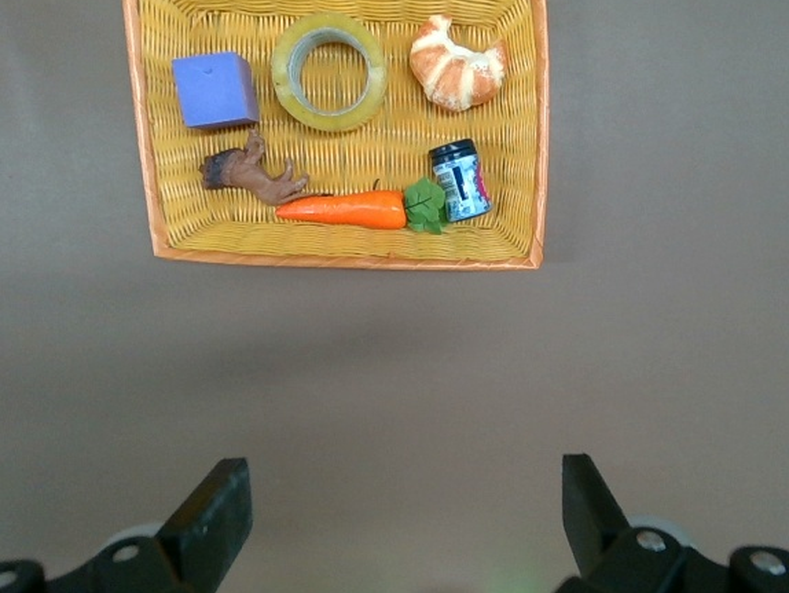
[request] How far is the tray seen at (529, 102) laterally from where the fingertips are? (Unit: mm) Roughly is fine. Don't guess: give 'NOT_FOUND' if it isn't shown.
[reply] right: 102 millimetres
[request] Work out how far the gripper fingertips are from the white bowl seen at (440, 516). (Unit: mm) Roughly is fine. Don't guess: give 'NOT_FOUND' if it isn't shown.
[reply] NOT_FOUND
